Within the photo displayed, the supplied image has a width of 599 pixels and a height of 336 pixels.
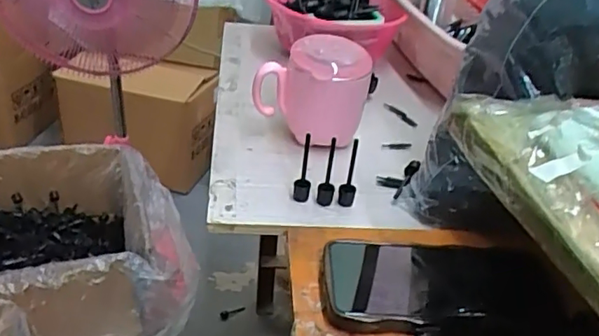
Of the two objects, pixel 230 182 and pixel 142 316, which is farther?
pixel 142 316

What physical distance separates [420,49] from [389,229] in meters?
0.354

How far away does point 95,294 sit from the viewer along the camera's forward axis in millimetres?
780

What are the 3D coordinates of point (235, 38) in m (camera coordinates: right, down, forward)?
(-0.091, -0.185, 0.802)

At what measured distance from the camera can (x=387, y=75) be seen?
72.5 centimetres

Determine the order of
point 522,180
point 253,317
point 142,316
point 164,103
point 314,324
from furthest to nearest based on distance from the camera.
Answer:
1. point 164,103
2. point 253,317
3. point 142,316
4. point 314,324
5. point 522,180

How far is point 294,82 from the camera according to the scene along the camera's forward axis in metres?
0.528

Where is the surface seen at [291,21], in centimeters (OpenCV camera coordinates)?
(-1.0, -18.2, 70.0)

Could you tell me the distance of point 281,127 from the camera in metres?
0.585

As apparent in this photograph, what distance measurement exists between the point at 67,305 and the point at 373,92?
0.497 metres

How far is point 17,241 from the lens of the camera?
2.991 ft

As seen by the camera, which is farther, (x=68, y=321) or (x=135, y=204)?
(x=135, y=204)

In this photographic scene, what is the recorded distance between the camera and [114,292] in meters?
0.793

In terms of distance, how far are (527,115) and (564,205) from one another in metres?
0.081

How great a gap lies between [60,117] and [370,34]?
1.321m

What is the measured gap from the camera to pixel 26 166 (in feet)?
3.359

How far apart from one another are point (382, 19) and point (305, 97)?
8.79 inches

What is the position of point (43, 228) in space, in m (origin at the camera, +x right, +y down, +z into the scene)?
(-0.425, 0.101, 0.936)

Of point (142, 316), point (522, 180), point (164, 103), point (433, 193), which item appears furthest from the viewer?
point (164, 103)

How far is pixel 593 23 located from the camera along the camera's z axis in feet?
1.229

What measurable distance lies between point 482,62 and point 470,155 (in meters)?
0.145

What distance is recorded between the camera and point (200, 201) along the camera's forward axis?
1614mm

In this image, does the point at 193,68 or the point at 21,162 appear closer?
the point at 21,162
